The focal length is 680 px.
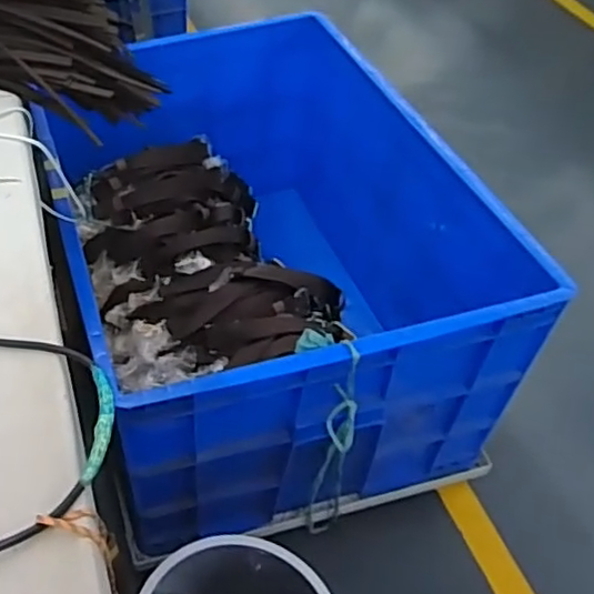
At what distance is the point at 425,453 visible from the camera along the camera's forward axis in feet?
3.770

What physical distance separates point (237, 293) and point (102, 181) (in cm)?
42.1

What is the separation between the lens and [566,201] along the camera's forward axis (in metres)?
2.416

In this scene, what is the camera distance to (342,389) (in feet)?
2.934

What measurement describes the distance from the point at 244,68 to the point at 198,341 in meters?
0.639

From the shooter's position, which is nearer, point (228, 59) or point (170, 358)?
point (170, 358)

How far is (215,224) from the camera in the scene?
4.192ft

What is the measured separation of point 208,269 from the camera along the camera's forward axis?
3.909 ft

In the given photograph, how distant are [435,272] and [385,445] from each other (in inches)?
13.50

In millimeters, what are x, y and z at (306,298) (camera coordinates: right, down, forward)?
(10, 3, 1131)

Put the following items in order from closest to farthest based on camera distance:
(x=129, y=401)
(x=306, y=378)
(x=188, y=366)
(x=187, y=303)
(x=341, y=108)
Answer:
(x=129, y=401) → (x=306, y=378) → (x=188, y=366) → (x=187, y=303) → (x=341, y=108)

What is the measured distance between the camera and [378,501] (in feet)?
3.988

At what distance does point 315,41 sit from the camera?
53.37 inches

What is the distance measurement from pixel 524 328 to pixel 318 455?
0.327 metres

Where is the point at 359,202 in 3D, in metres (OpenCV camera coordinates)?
(0.115, -0.188, 1.426)

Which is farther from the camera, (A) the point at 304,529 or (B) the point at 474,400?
(A) the point at 304,529

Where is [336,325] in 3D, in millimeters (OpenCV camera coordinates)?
(56, 46, 1101)

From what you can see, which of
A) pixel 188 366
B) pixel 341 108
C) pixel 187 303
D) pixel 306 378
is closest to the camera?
pixel 306 378

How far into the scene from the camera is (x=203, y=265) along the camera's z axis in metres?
1.200

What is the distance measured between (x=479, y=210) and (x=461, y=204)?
49 mm

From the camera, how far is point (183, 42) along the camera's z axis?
128.8 cm

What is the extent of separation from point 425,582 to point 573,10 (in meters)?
2.081

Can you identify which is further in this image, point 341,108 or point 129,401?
point 341,108
